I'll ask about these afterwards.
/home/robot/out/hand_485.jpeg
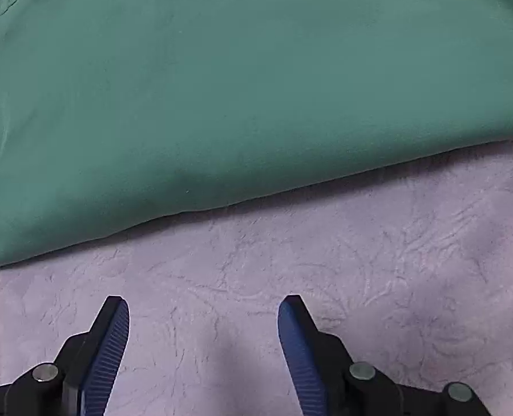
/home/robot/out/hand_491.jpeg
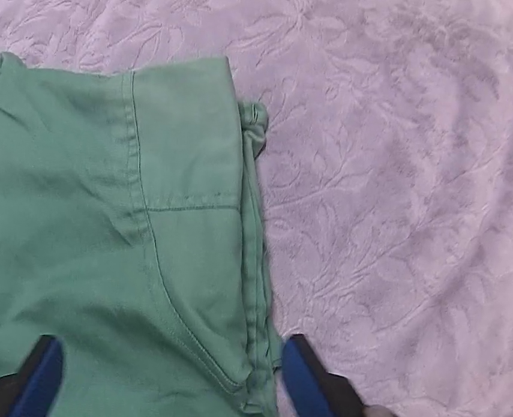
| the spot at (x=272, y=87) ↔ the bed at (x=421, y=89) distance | 124 mm. |
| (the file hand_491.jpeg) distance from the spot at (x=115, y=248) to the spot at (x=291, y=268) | 115 mm. |
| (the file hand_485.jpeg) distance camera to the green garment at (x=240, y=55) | 162 mm. |
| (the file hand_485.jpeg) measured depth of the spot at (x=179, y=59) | 172 mm. |
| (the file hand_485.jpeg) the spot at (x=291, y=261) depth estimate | 168 mm. |
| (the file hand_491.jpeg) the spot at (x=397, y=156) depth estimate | 257 mm. |
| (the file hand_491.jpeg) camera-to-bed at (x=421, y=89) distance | 273 mm. |
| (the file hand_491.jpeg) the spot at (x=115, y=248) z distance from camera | 223 mm. |
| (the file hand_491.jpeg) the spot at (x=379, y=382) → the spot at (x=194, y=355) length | 126 mm. |
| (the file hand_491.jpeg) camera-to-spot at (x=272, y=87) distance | 281 mm. |
